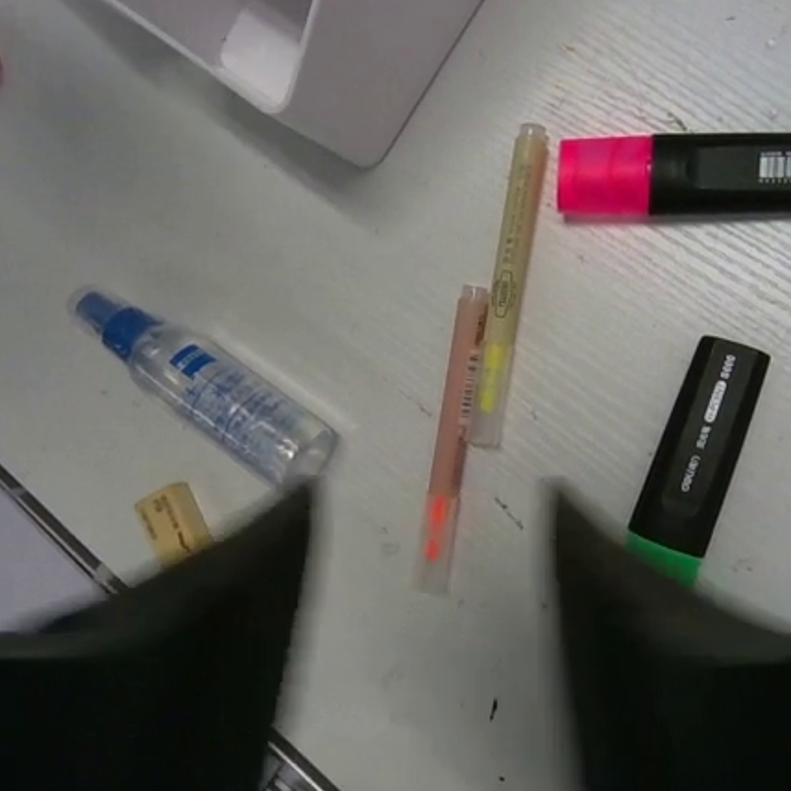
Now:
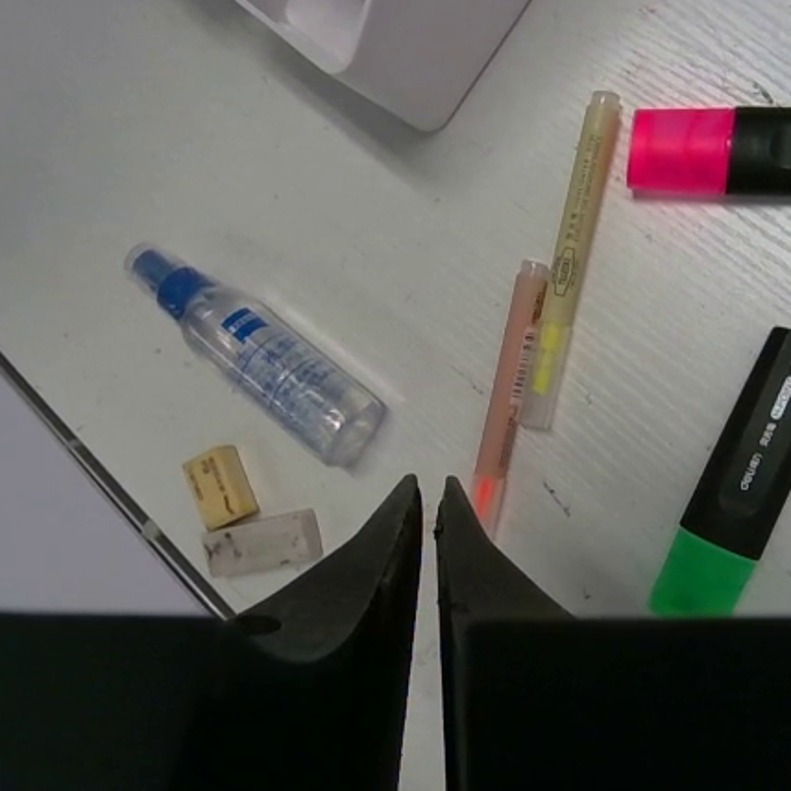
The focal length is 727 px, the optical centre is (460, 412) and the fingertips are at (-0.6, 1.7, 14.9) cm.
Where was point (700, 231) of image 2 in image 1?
[628, 250]
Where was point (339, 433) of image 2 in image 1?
[292, 462]
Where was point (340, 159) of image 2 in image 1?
[281, 196]
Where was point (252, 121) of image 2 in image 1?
[191, 162]
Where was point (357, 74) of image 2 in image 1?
[294, 114]
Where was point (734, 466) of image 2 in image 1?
[674, 469]
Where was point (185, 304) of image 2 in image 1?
[131, 343]
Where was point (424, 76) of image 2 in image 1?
[359, 114]
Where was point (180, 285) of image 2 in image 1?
[125, 325]
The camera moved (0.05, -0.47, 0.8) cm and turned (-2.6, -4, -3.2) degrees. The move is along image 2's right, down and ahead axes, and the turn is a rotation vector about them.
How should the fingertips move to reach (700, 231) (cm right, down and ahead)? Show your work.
In image 1: (628, 250)
Lens distortion: small
Corrected for the turn = (628, 250) rotated by (2.6, 4, 3.2) degrees = (695, 223)
Shift in y = 223 - 231 = -8 px, too small to triangulate
Estimated depth ≈ 24.6 cm
Right of the camera = (x - centre x) · depth / focal length = (700 - 460) · 24.6 / 727 = 8.1 cm
Down from the camera = (y - centre y) · depth / focal length = (231 - 412) · 24.6 / 727 = -6.1 cm
From the fingertips = (right, down, depth) - fingertips = (8.1, -6.1, 24.6) - (-0.6, 1.7, 14.9) = (8.7, -7.8, 9.7) cm
Between the fingers? no
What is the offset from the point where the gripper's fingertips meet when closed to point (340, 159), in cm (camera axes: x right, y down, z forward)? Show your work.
In image 1: (281, 196)
Lens distortion: small
Corrected for the turn = (281, 196) rotated by (2.6, 4, 3.2) degrees = (345, 155)
Shift in x = 345 - 340 = 5 px, too small to triangulate
Estimated depth ≈ 29.5 cm
Right of the camera = (x - centre x) · depth / focal length = (340 - 460) · 29.5 / 727 = -4.9 cm
Down from the camera = (y - centre y) · depth / focal length = (159 - 412) · 29.5 / 727 = -10.3 cm
From the fingertips = (right, down, depth) - fingertips = (-4.9, -10.3, 29.5) - (-0.6, 1.7, 14.9) = (-4.3, -12.0, 14.6) cm
Between the fingers? no
